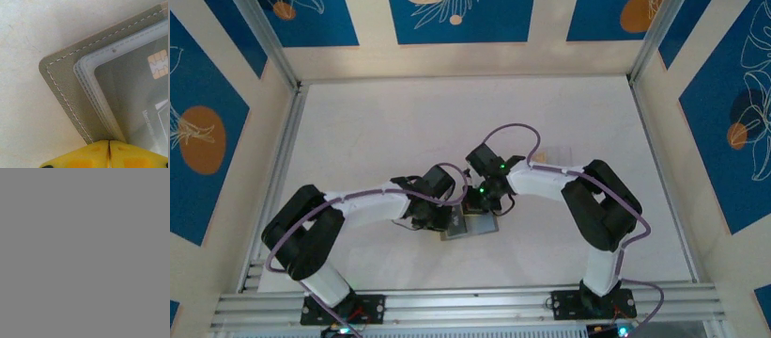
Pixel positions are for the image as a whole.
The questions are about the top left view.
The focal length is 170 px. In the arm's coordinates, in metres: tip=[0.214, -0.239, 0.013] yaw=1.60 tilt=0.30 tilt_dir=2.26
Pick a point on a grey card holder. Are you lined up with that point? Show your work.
Grey card holder: pixel (67, 90)
Going straight down, the gripper lands at: (109, 146)
Offset right in the image ≈ -0.021 m
Offset up in the image ≈ 0.037 m
Image right, in the arm's axes = (cos(yaw), sin(yaw)) = (cos(1.60), sin(1.60)) = (-0.029, 1.000)
Image up, in the arm's axes = (-sin(yaw), cos(yaw)) = (-1.000, -0.029)
Move = offset right × image right + offset up × image up = -0.021 × (-0.029, 1.000) + 0.037 × (-1.000, -0.029) = (-0.036, -0.022) m
Target = tip + move = (0.214, -0.239) + (-0.036, -0.022) = (0.178, -0.261) m
Distance to move = √((-0.036)² + (-0.022)²) = 0.042 m
Lined up (within 0.02 m)? 0.042 ≥ 0.02, so no
